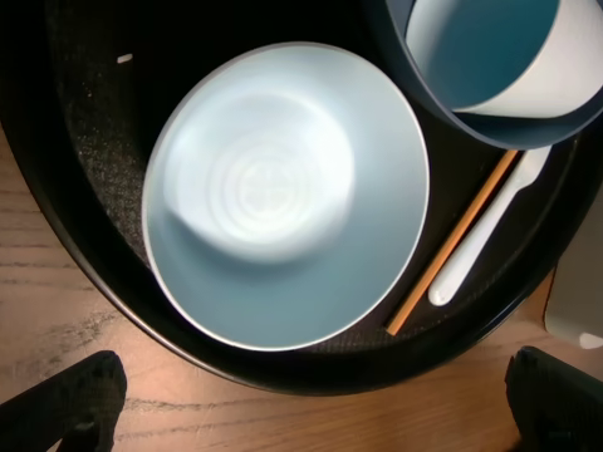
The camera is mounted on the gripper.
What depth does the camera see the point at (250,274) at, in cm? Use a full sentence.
From where the picture was taken, the point at (250,274) is about 19.8cm away.
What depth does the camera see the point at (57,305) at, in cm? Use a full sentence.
From where the picture was taken, the point at (57,305) is about 17.6cm away.
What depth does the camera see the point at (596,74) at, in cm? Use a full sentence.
From where the picture was taken, the point at (596,74) is about 18.8cm away.
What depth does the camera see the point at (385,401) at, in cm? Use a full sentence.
From where the picture was taken, the point at (385,401) is about 28.2cm away.
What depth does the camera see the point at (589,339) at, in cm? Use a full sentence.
From where the picture was taken, the point at (589,339) is about 31.6cm away.
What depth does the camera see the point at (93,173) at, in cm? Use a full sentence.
From where the picture was taken, the point at (93,173) is about 16.5cm away.
